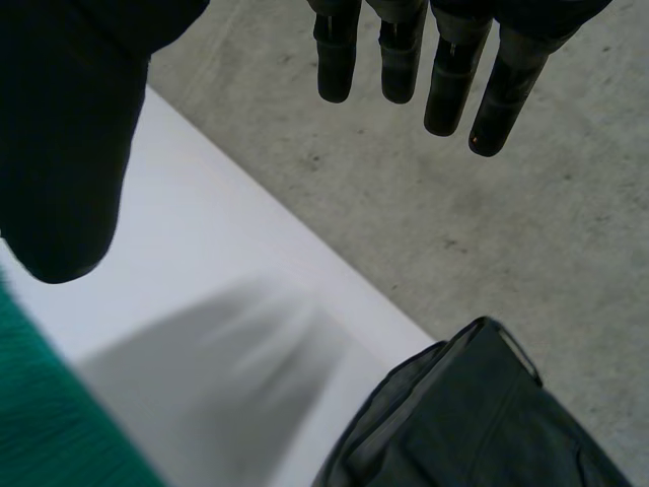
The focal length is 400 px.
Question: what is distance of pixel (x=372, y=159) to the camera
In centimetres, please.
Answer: about 50.6 centimetres

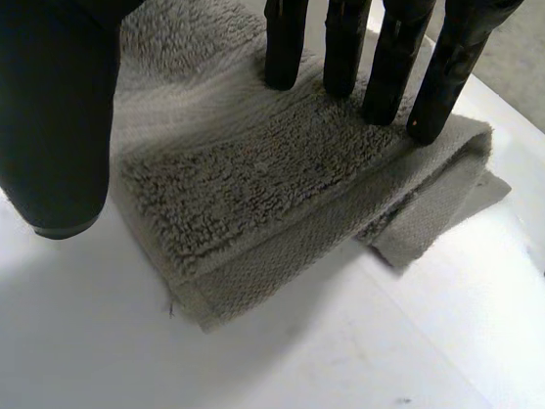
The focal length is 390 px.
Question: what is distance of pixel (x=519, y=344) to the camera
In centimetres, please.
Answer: about 18.1 centimetres

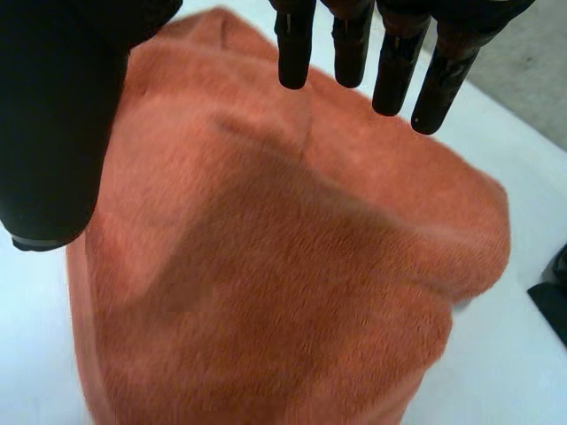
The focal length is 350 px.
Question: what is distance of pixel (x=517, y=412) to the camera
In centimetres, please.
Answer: about 21.6 centimetres

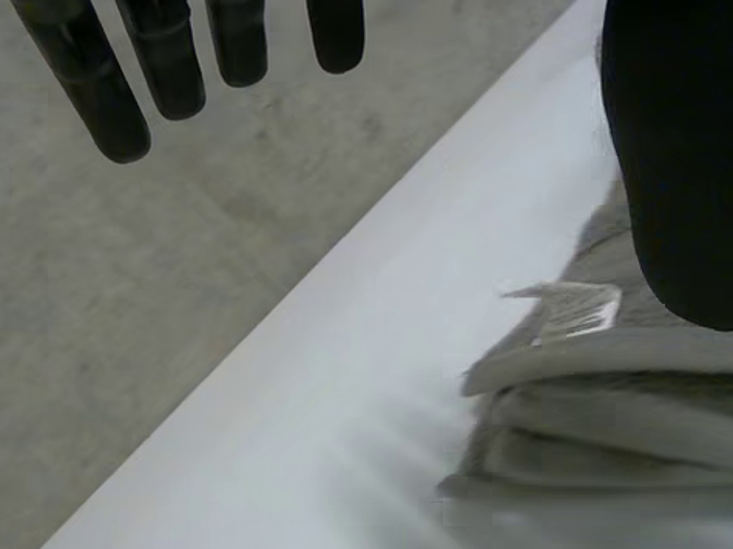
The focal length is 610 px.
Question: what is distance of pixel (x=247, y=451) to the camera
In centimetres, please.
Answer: about 44.5 centimetres

